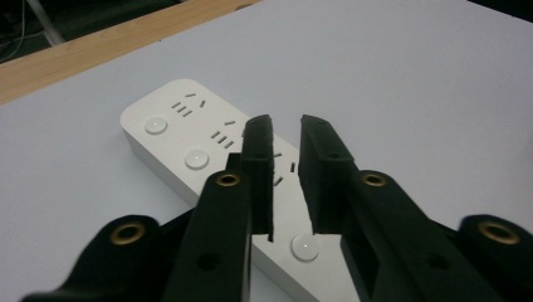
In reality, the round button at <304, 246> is 0.014 meters wide.
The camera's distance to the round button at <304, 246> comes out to 0.145 meters.
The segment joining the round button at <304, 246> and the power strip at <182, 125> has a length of 0.116 meters.
